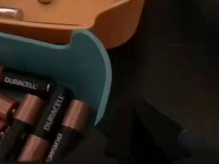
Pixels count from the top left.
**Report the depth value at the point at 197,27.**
Approximately 7.3 in.

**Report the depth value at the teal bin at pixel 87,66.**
Approximately 5.5 in.

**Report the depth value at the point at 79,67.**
Approximately 5.7 in.

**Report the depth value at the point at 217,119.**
Approximately 6.2 in.

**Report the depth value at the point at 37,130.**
Approximately 5.8 in.

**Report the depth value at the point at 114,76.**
Approximately 6.9 in.

